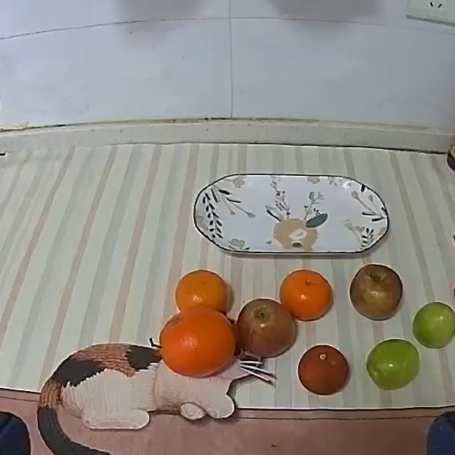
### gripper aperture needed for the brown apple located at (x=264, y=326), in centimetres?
7.0 centimetres

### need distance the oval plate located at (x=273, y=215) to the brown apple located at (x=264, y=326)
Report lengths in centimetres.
21.9 centimetres

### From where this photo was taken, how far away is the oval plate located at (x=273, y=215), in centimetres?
69.4 centimetres

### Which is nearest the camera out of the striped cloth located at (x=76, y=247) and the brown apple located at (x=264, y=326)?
the brown apple

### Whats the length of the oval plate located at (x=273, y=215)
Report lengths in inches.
11.0 inches

